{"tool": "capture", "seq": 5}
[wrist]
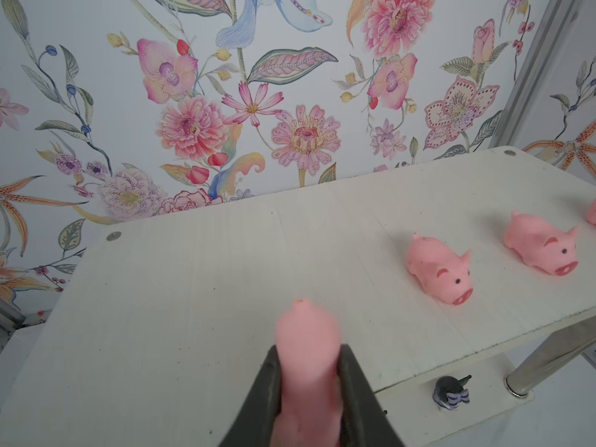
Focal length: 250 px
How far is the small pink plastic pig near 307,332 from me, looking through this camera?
8.8 centimetres

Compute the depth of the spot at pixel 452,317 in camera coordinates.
16.1 centimetres

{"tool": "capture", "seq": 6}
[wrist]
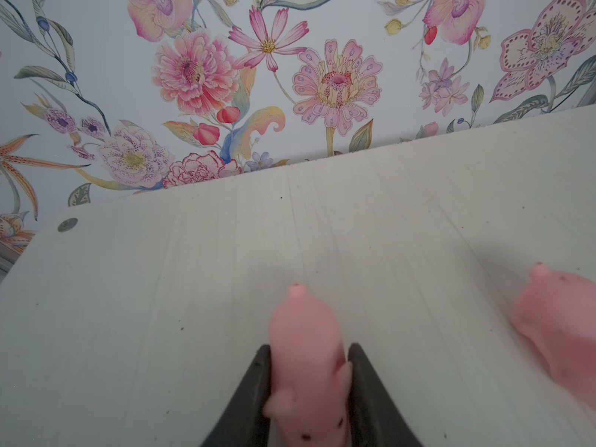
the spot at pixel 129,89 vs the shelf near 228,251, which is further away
the spot at pixel 129,89

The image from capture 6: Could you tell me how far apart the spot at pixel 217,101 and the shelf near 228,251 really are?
33.6 centimetres

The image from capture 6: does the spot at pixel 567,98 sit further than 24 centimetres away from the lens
yes

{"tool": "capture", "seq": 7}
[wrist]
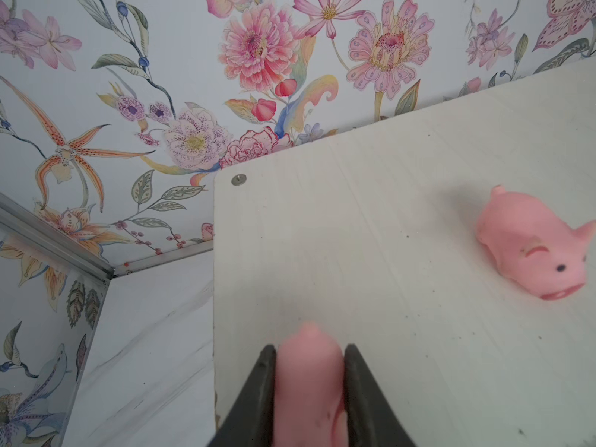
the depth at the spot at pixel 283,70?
40.8 centimetres

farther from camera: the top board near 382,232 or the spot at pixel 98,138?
the spot at pixel 98,138

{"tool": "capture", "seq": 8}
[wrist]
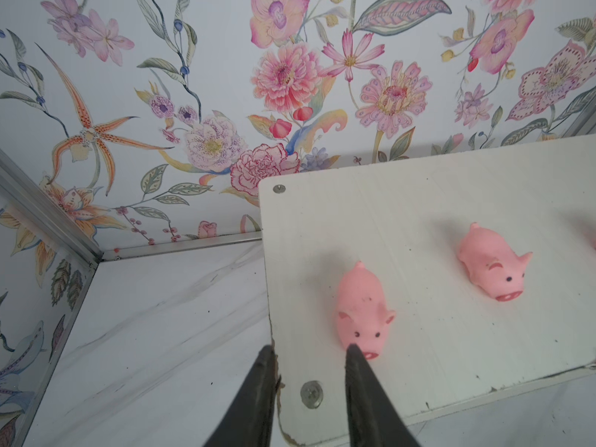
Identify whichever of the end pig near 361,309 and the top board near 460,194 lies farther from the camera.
the top board

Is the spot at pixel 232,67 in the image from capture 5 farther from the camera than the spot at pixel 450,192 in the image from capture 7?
yes

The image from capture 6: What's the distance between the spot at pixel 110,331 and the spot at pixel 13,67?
43.0 centimetres

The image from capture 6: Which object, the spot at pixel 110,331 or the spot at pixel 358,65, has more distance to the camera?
the spot at pixel 358,65

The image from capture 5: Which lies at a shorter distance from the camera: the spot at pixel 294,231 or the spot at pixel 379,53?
the spot at pixel 294,231

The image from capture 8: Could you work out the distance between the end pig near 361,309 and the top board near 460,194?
16.8 centimetres

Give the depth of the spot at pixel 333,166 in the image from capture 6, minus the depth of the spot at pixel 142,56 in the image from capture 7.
-17.3 centimetres

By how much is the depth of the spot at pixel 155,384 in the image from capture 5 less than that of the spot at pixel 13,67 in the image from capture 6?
19.6 centimetres

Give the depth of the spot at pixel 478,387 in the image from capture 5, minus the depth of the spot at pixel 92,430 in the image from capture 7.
-6.9 centimetres

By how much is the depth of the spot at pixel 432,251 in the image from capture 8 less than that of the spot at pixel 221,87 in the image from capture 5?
24.5 centimetres

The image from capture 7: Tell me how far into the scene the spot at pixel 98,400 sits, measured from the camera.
46.8 centimetres

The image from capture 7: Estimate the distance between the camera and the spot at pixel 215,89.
41.0 centimetres

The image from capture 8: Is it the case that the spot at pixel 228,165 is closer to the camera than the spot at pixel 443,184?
no

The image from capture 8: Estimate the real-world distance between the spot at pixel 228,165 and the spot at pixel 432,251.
45.3 centimetres

